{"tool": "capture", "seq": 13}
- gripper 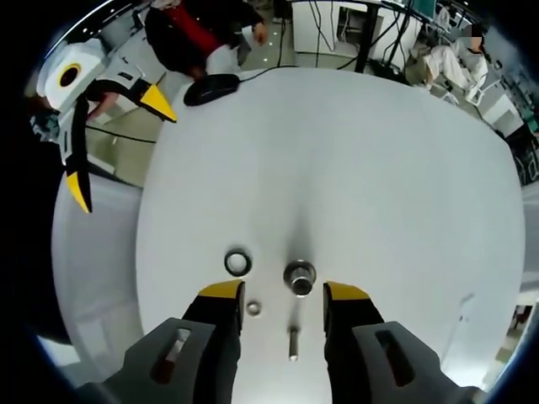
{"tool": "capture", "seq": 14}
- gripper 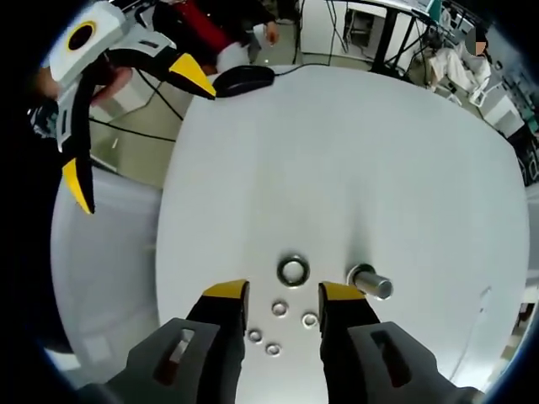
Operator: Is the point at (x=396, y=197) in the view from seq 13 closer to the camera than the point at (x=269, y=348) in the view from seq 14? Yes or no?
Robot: no
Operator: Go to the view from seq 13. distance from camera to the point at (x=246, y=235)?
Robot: 21.4 centimetres
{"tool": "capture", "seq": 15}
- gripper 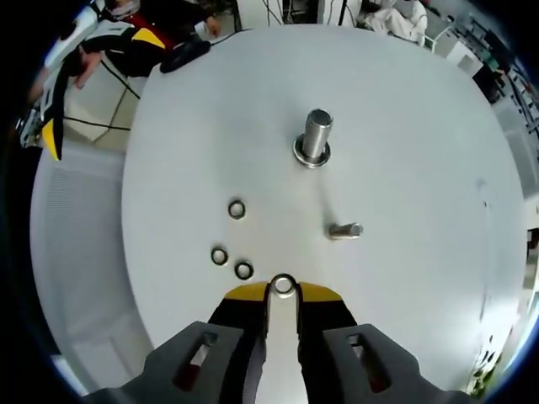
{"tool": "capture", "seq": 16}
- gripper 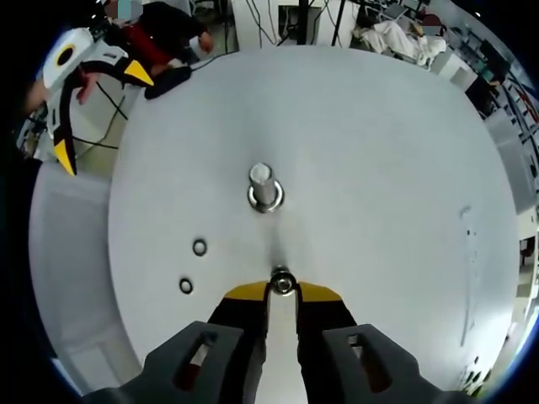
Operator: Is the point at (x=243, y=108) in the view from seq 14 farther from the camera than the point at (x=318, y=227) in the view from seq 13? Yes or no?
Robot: yes
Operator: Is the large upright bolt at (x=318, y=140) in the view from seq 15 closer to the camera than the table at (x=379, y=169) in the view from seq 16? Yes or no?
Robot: yes
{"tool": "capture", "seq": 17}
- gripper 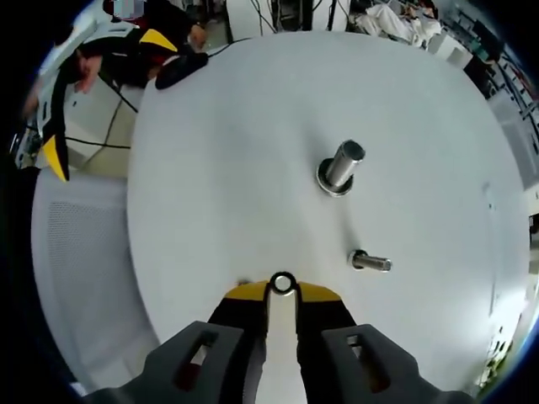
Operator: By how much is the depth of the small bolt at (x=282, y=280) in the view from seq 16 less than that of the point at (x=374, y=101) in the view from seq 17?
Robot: 7.2 centimetres
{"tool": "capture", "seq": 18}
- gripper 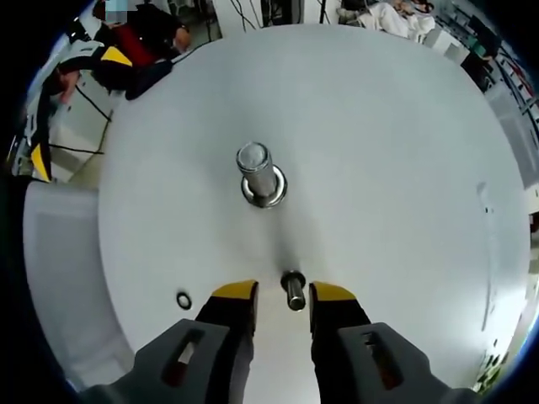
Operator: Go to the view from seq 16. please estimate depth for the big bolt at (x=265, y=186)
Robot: 13.1 centimetres
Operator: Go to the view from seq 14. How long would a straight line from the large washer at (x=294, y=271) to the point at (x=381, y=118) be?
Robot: 25.0 centimetres
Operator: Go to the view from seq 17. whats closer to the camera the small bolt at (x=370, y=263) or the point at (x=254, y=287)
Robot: the point at (x=254, y=287)
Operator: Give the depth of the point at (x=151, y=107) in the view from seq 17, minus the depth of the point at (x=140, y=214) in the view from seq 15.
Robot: 4.3 centimetres
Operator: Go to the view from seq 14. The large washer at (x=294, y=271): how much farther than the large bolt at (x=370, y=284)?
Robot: 6.0 centimetres
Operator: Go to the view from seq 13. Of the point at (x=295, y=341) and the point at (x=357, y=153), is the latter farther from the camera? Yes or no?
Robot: yes
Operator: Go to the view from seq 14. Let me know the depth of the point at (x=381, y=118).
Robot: 21.5 centimetres
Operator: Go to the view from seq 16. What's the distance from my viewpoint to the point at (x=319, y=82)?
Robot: 24.5 centimetres
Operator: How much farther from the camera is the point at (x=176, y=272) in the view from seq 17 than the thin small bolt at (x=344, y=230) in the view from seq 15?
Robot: 4.4 centimetres
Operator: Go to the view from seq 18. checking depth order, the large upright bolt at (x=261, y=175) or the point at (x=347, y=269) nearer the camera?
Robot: the large upright bolt at (x=261, y=175)
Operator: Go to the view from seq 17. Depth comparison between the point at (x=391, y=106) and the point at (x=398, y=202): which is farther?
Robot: the point at (x=391, y=106)
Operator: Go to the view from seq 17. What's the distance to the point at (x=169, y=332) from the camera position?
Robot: 15.0 centimetres
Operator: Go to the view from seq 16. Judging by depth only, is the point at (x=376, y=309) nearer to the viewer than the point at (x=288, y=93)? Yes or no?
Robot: yes
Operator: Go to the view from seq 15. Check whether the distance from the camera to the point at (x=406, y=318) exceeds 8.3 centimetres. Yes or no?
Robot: yes
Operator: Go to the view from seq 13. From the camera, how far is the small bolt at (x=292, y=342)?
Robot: 15.0 centimetres
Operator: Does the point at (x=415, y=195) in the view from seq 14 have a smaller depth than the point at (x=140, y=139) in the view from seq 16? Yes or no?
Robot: yes
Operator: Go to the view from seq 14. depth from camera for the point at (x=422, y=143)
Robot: 20.0 centimetres
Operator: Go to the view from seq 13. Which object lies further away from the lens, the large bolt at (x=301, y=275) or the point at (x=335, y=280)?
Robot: the point at (x=335, y=280)
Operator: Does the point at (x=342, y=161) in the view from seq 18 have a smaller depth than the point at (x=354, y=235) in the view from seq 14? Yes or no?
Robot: yes
